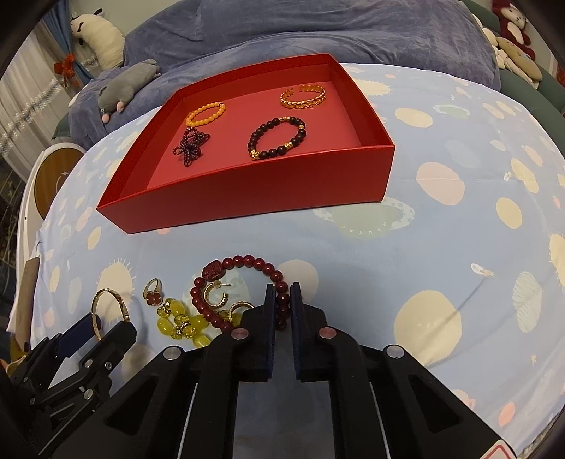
Between the spot at column 243, row 182 and the spot at column 280, row 346, what's the distance, in inches? Digits only. Answer: 3.9
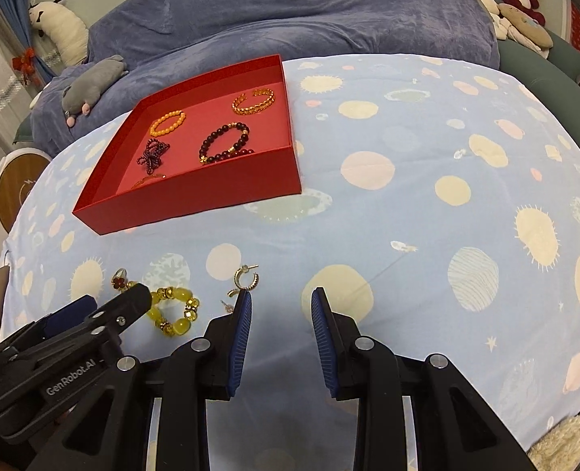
Between the spot at column 209, row 98 and the spot at column 68, row 205, what's the distance, in inches? Digits only. Answer: 11.7
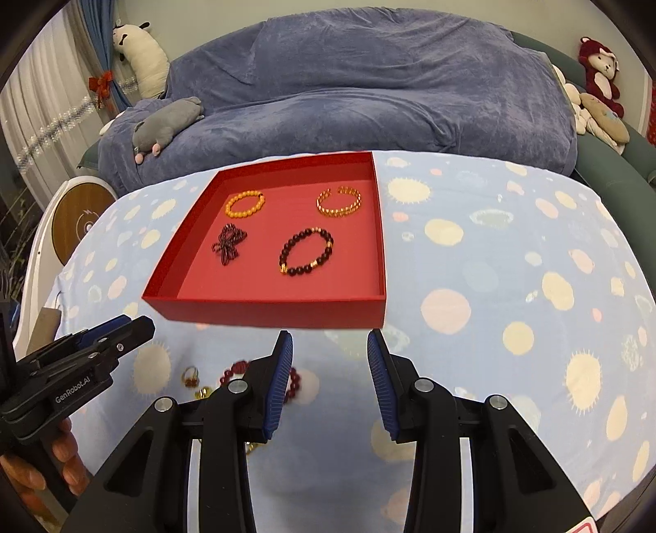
Between the spot at column 155, row 156 and the spot at column 479, row 199, what's the distance, in inches? Digits only. Answer: 48.4
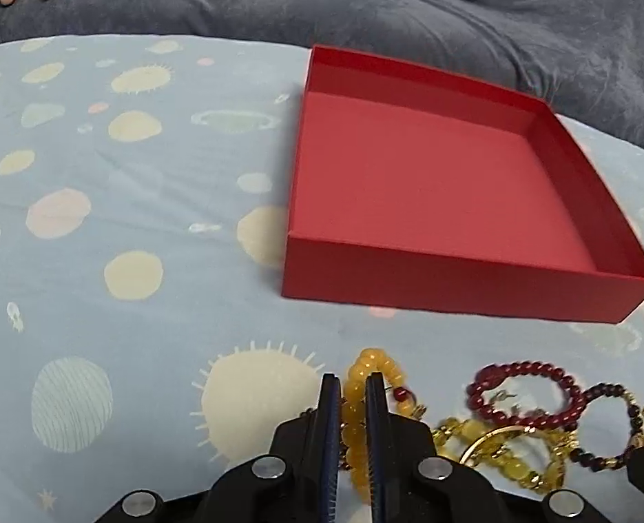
Between the spot at column 208, row 390 and the spot at column 585, row 211, what's the distance, in inches? Digits only. Answer: 12.3
